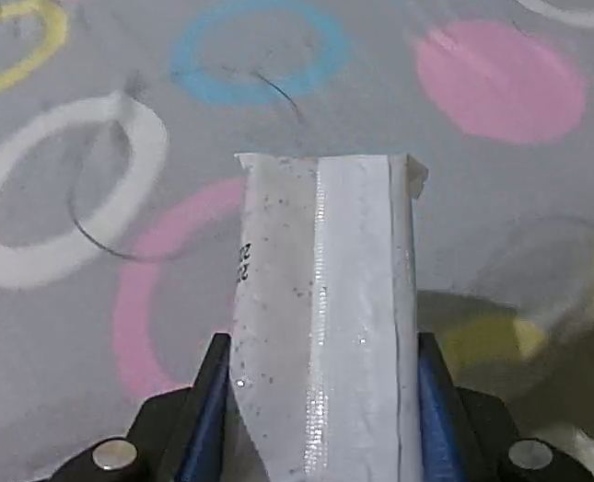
The spot at <159, 404> appears at a camera distance of 9.7 cm.
The distance from the camera to the spot at <436, 471> is 8.9 cm.
Of the two, the spot at <448, 230> and the spot at <143, 29>, the one nearest the camera is the spot at <448, 230>.
The spot at <427, 302> has a depth from the camera of 21.0 cm.
distance from the spot at <448, 230> to the spot at <159, 404> is roughly 15.6 cm
The distance between the camera and the spot at <154, 352> comes out to 19.5 cm.
Looking through the camera, the spot at <482, 336> is about 21.2 cm away.
